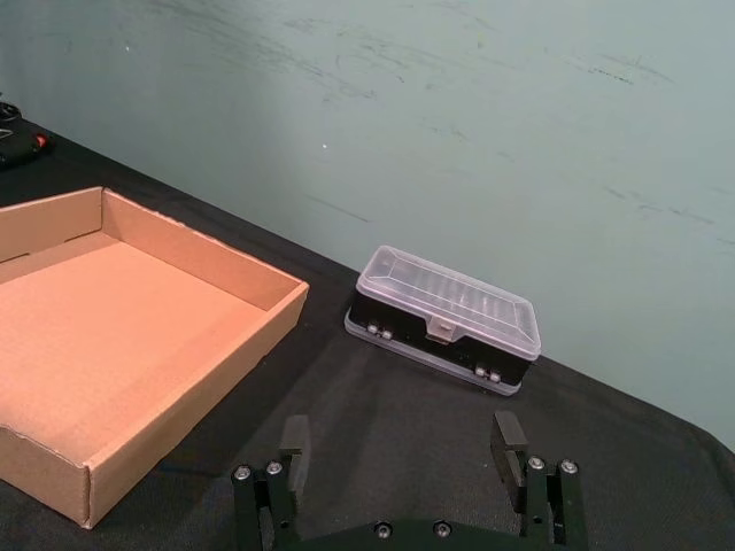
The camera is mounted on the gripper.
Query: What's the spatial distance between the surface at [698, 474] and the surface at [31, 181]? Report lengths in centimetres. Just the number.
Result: 64.4
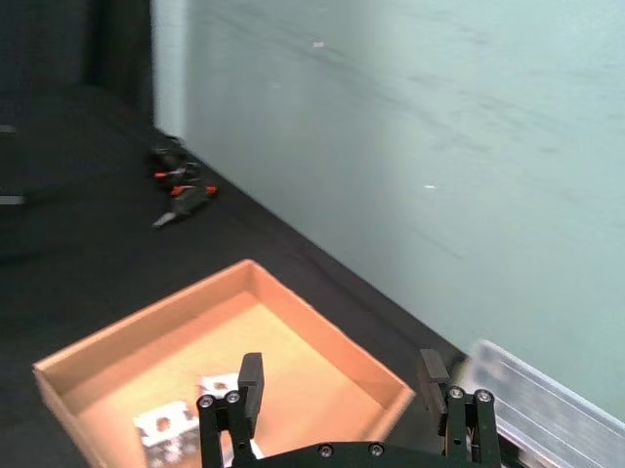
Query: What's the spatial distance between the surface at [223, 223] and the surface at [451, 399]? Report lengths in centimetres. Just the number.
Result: 40.8
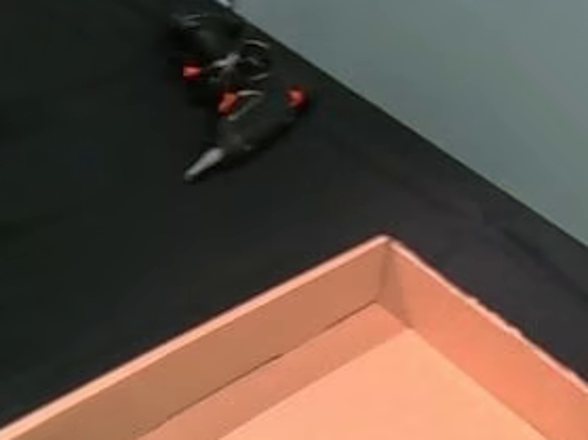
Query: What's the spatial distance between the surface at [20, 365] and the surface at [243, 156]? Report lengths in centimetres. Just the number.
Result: 19.5
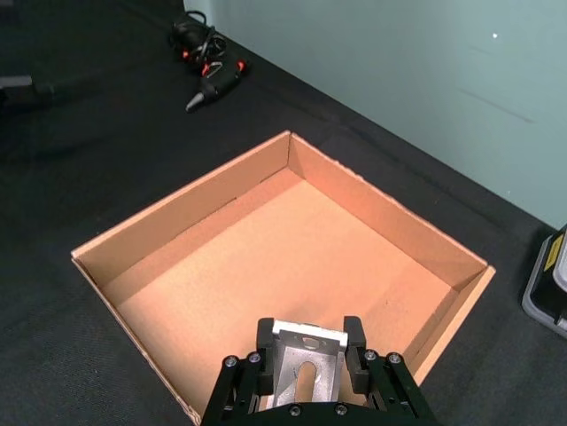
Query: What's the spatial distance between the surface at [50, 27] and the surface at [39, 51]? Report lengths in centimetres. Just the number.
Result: 7.5
